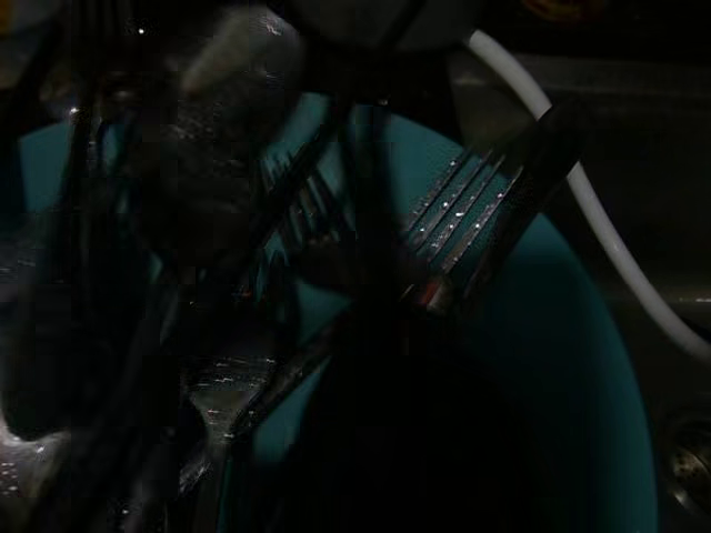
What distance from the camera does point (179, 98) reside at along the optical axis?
0.395 feet

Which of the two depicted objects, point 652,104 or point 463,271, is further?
point 652,104

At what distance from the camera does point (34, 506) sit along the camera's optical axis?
3.14 inches

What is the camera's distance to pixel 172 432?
0.09m

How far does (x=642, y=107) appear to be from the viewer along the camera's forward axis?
26.4 cm

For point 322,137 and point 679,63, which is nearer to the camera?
point 322,137

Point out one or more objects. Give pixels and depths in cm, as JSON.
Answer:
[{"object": "teal plate", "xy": [577, 365], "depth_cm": 12.2}, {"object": "forks", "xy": [477, 217], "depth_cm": 14.2}]

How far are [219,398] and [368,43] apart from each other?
19.7cm

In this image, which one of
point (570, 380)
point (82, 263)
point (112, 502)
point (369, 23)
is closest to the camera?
point (112, 502)

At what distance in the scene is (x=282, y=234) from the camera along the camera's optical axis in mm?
116

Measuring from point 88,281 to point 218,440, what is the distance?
45 millimetres

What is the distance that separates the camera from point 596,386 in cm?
11.8

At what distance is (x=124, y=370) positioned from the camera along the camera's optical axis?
9.1cm

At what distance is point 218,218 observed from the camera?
114 mm

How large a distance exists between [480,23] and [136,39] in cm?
19.1

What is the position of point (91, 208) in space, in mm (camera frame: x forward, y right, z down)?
(109, -64, -13)

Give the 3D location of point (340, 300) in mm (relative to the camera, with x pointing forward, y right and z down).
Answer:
(108, -4, 9)

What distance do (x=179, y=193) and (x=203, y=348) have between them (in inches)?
1.69
